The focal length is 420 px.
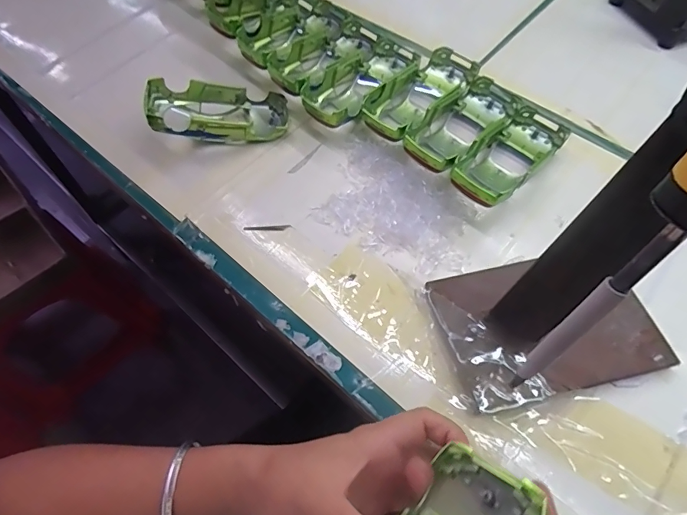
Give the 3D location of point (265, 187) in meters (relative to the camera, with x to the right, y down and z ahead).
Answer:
(-0.072, -0.064, 0.382)

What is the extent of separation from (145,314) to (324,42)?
0.978m

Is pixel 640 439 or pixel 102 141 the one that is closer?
pixel 640 439

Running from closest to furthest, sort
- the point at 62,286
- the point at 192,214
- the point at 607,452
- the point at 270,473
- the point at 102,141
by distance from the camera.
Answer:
the point at 270,473, the point at 607,452, the point at 192,214, the point at 102,141, the point at 62,286

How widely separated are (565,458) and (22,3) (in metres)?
0.760

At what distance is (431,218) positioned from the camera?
1.201ft

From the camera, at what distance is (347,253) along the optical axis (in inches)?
13.96

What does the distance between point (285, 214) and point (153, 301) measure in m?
0.944

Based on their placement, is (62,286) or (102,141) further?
(62,286)

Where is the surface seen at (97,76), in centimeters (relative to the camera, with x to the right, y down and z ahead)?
(-26.3, -19.4, 43.5)

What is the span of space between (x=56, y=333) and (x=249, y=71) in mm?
976

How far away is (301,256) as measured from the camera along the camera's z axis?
349mm

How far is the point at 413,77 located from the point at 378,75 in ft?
0.126

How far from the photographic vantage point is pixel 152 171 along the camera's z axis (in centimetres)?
39.1

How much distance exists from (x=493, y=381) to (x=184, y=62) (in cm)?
46.6

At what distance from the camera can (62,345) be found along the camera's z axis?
1083mm

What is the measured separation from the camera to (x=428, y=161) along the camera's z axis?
36.8cm

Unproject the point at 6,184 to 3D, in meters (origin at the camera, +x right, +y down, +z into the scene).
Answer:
(-0.602, -0.131, 0.718)

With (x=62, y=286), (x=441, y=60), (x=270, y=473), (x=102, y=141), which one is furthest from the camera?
(x=62, y=286)

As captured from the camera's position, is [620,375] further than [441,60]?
No

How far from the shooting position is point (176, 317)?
3.999 feet

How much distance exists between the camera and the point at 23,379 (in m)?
1.072

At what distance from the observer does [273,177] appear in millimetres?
389
